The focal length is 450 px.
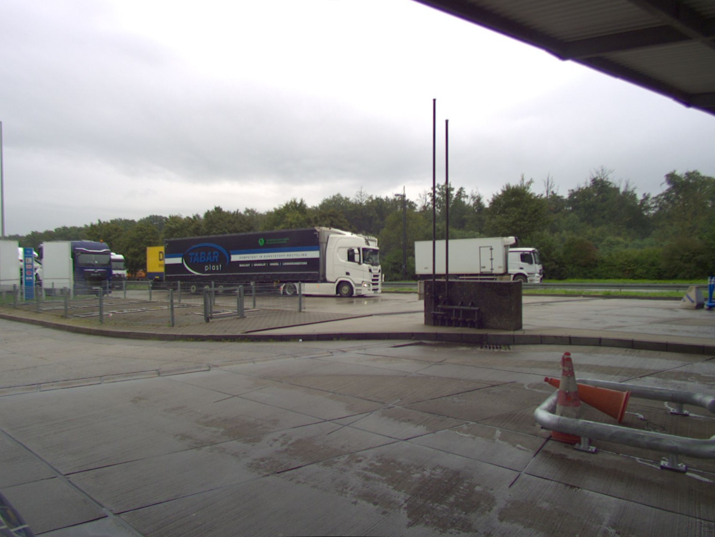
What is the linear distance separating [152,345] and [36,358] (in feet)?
6.88

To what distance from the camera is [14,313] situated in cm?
1593

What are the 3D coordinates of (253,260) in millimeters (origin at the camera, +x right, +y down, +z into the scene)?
(-6736, -479, 28350)

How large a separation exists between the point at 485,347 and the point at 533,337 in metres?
0.93

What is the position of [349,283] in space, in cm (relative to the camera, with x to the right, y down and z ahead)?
(-46, 83, 2536)

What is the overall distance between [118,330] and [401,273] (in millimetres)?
37510

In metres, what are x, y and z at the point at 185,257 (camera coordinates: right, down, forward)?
(-12.29, -0.79, 31.17)

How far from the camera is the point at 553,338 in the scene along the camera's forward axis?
29.3 feet

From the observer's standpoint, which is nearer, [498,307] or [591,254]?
[498,307]

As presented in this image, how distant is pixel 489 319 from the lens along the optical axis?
394 inches

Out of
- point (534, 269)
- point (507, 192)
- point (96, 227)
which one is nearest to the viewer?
point (534, 269)

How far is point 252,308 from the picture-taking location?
42.3 feet

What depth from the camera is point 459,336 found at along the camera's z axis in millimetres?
9414

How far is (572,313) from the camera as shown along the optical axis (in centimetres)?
1578

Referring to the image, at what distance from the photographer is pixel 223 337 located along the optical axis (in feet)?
31.3

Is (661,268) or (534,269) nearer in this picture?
(534,269)

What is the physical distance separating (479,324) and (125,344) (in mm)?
7821

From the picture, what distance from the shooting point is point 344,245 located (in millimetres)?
25620

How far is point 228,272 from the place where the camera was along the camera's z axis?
29291 mm

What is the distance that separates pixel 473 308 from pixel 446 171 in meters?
3.08

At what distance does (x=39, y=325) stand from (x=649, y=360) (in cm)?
1550

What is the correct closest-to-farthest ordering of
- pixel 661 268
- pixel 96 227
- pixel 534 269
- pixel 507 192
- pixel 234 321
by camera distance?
1. pixel 234 321
2. pixel 534 269
3. pixel 661 268
4. pixel 507 192
5. pixel 96 227

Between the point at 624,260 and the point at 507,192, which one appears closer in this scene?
the point at 624,260
